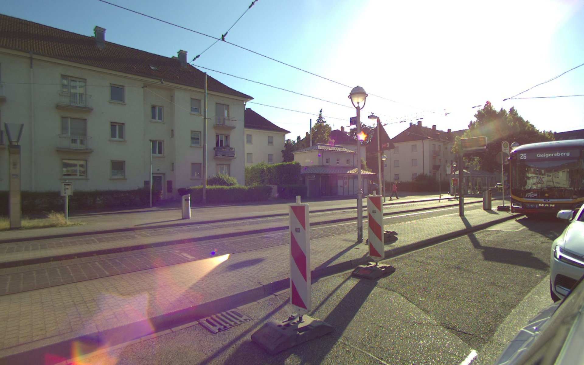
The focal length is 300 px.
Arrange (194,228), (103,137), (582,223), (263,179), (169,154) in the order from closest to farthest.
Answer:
(582,223) < (194,228) < (103,137) < (169,154) < (263,179)

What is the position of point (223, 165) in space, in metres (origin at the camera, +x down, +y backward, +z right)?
(-1.30, -30.01, -6.42)

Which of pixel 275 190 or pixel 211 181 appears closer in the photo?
pixel 211 181

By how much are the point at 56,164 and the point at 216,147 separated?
40.0 feet

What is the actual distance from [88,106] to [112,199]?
7.58m

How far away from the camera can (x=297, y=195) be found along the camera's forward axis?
100 ft

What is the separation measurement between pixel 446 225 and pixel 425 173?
5444 cm

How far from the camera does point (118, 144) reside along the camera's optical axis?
23.6 metres

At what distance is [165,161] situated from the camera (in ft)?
87.2

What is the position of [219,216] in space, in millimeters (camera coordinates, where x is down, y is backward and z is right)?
(1684, -14134, -3223)

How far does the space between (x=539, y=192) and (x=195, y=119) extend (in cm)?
2505

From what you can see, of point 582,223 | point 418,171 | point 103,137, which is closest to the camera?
point 582,223

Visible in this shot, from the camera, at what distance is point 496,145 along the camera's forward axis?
4679 cm

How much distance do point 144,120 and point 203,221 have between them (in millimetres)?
16614

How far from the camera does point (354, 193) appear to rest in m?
36.5

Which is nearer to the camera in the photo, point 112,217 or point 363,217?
point 363,217

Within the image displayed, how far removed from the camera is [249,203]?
963 inches

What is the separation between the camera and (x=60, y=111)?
69.8ft

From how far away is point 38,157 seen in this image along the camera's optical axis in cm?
2046

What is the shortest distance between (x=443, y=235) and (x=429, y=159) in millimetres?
57681

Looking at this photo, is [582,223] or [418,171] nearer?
[582,223]

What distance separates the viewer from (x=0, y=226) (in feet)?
35.6

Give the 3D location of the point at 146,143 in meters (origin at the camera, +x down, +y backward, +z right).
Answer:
(-2.93, -25.57, -12.02)
